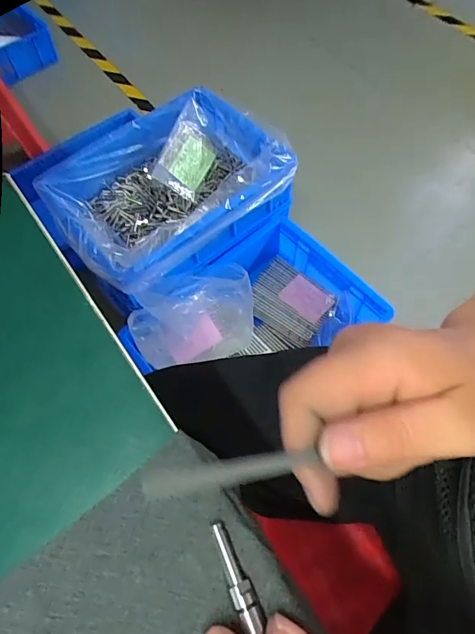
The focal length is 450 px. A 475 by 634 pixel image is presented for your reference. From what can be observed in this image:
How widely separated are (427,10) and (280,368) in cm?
150.7

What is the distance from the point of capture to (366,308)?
2.649 ft

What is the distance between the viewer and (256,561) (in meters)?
0.16

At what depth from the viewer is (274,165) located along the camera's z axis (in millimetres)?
779

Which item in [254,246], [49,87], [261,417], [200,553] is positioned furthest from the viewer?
[49,87]

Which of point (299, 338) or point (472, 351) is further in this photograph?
point (299, 338)

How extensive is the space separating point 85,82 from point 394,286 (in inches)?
46.95

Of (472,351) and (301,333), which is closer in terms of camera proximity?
(472,351)

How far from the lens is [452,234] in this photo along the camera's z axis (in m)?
1.33

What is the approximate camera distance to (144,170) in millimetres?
877

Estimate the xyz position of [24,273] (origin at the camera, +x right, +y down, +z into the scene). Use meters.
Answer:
(-0.361, -0.074, 0.755)

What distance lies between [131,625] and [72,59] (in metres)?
1.46

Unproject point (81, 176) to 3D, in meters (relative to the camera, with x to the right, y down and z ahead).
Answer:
(-0.287, -0.258, 0.818)

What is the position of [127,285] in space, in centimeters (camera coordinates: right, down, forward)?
(-17.6, -5.1, 71.1)

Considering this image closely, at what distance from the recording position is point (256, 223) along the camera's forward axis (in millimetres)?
850

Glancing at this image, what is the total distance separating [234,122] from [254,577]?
830 mm

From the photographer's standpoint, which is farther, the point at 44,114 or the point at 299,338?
the point at 44,114

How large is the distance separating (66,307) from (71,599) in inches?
27.54

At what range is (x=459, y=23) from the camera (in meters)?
1.47

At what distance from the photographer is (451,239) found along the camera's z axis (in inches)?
53.09

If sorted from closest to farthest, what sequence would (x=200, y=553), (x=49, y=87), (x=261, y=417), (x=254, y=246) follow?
(x=200, y=553) < (x=261, y=417) < (x=254, y=246) < (x=49, y=87)

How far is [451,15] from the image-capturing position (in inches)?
57.29

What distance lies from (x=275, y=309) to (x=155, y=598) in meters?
0.73
